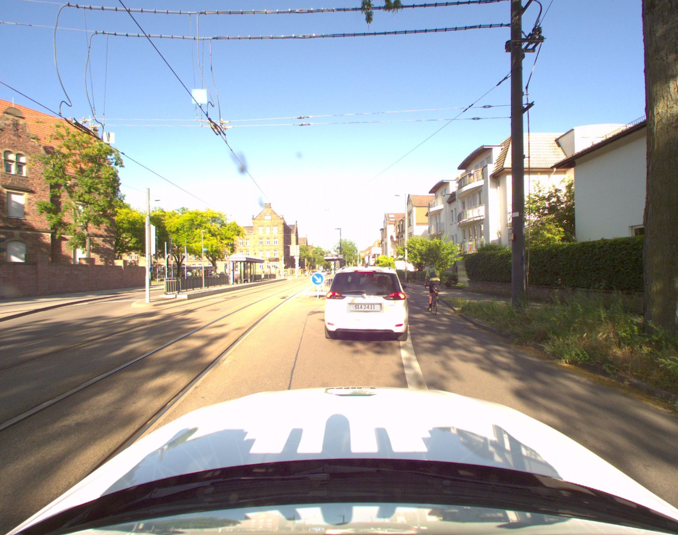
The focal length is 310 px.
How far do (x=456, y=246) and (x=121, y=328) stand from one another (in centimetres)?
3055

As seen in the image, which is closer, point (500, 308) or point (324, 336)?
point (324, 336)

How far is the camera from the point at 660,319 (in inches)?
176

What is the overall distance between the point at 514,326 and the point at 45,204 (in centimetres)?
4022

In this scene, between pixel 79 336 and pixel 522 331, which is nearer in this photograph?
pixel 522 331

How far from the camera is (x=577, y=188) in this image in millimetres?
16518

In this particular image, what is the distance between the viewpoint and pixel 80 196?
31.8 m

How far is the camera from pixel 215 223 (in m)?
55.3

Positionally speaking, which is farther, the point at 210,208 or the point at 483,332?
the point at 210,208

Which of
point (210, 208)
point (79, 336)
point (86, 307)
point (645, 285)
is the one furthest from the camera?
point (210, 208)

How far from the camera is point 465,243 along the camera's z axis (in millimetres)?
27303

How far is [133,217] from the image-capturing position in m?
56.9

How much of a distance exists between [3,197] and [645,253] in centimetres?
4537

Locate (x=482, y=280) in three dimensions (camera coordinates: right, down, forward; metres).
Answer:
(8.11, 0.71, 17.42)

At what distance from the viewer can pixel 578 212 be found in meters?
16.5

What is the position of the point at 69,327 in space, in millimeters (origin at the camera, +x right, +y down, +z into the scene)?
(-7968, 1760, 9482)

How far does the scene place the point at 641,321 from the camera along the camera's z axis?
4571 millimetres

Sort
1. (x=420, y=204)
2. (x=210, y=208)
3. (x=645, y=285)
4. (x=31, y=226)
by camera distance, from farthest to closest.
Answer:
(x=210, y=208)
(x=420, y=204)
(x=31, y=226)
(x=645, y=285)

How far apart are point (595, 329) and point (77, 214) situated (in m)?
40.6

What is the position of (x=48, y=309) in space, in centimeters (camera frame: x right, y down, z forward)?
(-1314, 187, 1453)

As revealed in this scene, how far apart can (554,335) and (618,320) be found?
3.44 feet

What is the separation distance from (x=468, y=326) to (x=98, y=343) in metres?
9.20

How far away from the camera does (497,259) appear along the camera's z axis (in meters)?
15.2
